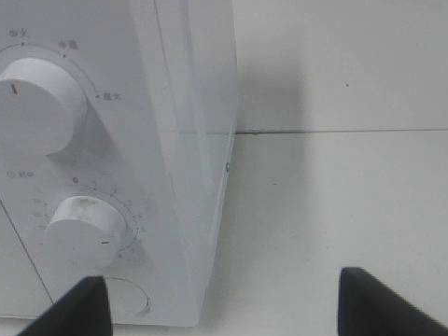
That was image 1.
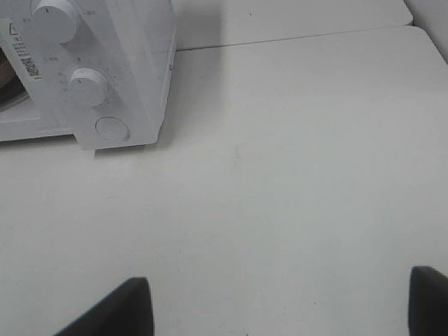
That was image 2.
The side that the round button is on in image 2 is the left.
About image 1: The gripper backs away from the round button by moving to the right.
